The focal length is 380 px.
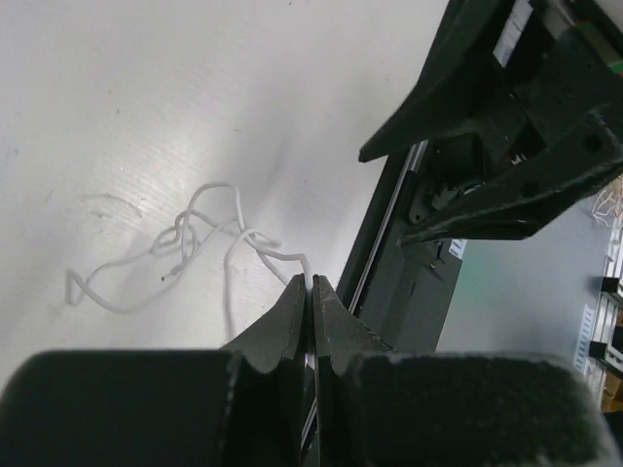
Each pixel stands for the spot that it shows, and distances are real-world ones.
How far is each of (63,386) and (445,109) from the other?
24.6 centimetres

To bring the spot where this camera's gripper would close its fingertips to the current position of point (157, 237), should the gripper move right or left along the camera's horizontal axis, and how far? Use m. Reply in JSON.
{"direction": "left", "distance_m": 0.130}

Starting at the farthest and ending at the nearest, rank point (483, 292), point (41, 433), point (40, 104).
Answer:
1. point (483, 292)
2. point (40, 104)
3. point (41, 433)

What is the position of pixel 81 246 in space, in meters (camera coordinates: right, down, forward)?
(-0.180, 0.005, 0.292)

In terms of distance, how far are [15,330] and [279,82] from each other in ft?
1.015

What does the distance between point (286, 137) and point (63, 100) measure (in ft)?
0.627

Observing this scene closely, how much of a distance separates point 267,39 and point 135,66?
13.3 centimetres

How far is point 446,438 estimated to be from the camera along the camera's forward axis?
1.14 inches

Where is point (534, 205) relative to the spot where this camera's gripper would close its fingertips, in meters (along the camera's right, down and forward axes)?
(0.121, -0.035, 0.056)

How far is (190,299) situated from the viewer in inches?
13.12

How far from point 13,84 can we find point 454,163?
0.427 m

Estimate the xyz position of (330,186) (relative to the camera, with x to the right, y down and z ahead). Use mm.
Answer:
(17, -58, 413)

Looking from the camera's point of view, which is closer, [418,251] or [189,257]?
[189,257]

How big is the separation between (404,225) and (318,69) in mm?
203

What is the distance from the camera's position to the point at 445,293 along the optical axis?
1.605ft

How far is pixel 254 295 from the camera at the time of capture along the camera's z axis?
14.33 inches

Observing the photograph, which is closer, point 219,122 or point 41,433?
point 41,433

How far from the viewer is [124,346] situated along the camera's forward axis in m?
0.305

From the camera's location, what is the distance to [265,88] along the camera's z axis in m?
0.377

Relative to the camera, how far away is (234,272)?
0.355 meters

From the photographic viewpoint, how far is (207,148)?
346 mm

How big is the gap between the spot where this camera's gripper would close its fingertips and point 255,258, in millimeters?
223

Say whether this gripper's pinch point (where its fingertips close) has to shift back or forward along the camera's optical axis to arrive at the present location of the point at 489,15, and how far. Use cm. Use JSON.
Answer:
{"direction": "forward", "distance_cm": 3.2}

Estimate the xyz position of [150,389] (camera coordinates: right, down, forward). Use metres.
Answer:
(-0.014, 0.012, 0.031)

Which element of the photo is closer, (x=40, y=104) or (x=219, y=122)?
(x=40, y=104)

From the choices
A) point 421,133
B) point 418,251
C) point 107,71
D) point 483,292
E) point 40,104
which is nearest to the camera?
point 421,133

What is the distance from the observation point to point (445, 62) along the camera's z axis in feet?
0.690
